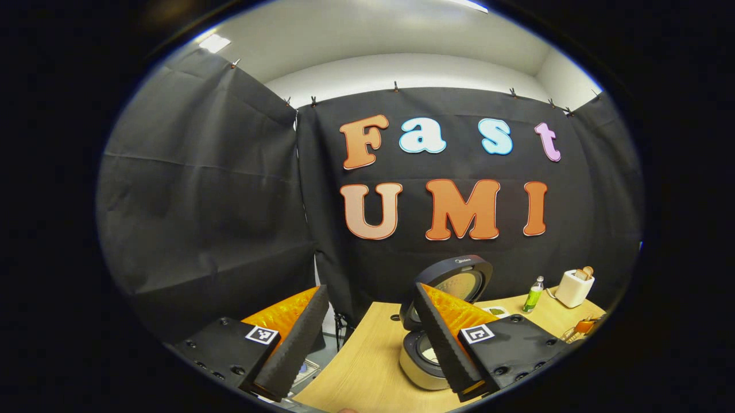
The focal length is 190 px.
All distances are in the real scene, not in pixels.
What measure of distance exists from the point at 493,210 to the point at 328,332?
4.846 feet

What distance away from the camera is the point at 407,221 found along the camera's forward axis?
89.3 centimetres

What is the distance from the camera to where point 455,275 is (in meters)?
0.319

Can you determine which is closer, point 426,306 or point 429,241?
point 426,306

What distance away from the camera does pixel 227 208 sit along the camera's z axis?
1.725 feet

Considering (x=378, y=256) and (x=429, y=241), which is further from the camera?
(x=378, y=256)

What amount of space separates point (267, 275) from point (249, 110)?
0.872 m

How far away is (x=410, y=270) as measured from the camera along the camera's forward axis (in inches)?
35.22

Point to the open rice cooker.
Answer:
(421, 358)

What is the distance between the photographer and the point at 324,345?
1060 mm

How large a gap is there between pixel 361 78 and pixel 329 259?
1.418 m

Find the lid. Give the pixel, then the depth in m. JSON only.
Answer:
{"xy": [457, 281], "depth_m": 0.365}

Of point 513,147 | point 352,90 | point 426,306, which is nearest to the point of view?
point 426,306

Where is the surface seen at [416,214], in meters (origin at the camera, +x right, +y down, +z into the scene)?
(0.238, 0.031, 0.877)

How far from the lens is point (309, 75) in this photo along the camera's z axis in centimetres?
110.2

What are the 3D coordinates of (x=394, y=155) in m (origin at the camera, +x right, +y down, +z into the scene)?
(0.141, -0.318, 0.907)

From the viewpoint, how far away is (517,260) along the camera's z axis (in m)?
0.690

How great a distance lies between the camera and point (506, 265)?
0.712 meters

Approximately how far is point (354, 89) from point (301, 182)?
0.809m
